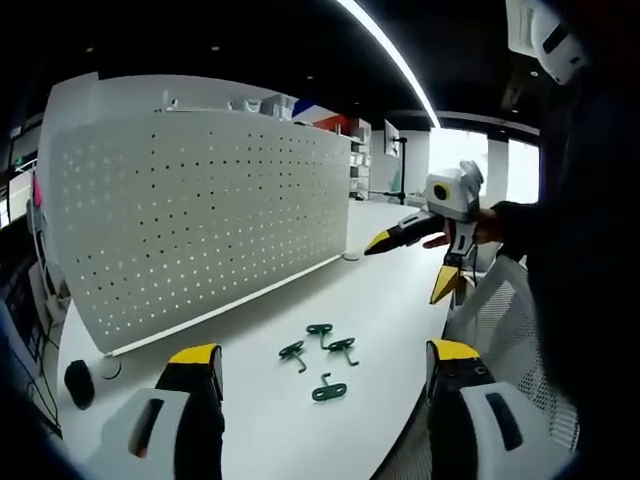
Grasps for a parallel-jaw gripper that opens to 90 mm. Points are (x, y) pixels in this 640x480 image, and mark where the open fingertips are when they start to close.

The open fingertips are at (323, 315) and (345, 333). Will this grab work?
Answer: No

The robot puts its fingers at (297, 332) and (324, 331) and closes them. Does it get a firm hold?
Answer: No

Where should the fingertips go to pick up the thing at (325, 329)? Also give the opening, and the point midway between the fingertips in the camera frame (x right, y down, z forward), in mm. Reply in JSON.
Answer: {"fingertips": [[307, 321], [327, 341]], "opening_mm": 61, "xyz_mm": [-9, 145, 338]}

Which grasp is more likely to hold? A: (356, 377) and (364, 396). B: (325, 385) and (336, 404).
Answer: B

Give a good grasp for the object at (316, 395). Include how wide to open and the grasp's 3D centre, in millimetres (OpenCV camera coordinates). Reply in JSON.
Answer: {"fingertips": [[323, 383], [333, 407]], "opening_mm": 41, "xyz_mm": [8, 187, 218]}

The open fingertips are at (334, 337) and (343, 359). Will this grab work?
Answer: Yes

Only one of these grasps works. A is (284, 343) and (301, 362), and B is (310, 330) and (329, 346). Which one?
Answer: A

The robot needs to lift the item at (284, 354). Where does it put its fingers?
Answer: [[292, 340], [294, 363]]

